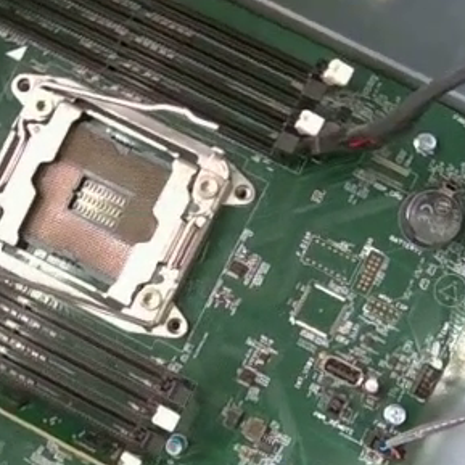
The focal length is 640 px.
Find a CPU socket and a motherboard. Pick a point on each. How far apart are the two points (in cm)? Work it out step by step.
CPU socket: at (97, 206), depth: about 24.2 cm
Motherboard: at (36, 280), depth: about 24.3 cm
Difference across the image: about 3.7 cm
Depth difference = 24.3 - 24.2 = 0.1 cm
Straight-line distance = sqrt(difference across the image^2 + depth difference^2) = sqrt(3.7^2 + 0.1^2) = 3.7 cm
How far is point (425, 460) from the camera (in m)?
0.250
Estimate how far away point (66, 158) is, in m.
0.241
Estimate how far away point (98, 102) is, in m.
0.242
